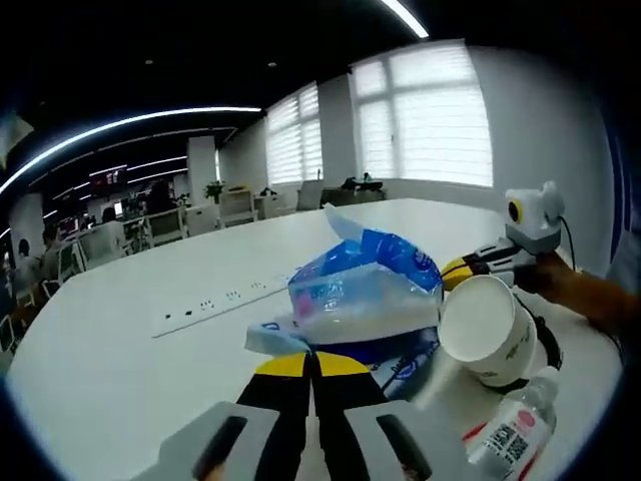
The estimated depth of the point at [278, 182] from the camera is 417 cm.
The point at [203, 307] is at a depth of 27 cm.
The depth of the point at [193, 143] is 452 cm.
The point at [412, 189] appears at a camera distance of 205 cm.
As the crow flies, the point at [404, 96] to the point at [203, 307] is 258 cm.
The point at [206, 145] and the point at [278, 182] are 283 cm apart.
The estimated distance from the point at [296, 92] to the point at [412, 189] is 278 cm.
